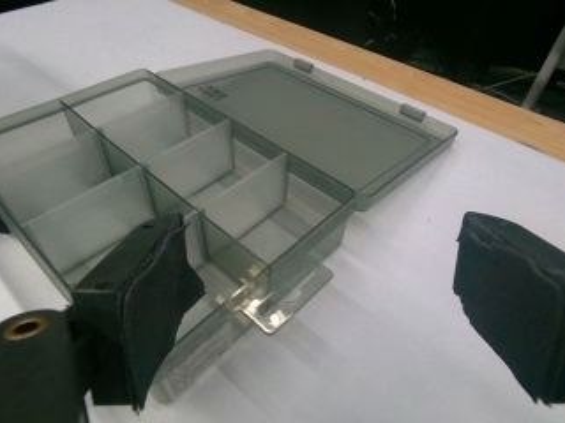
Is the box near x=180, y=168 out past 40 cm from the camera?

nope

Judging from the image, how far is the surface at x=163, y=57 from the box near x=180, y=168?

21.7 cm

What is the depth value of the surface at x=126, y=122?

24.2 cm

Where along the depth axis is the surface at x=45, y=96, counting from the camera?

33.5 cm

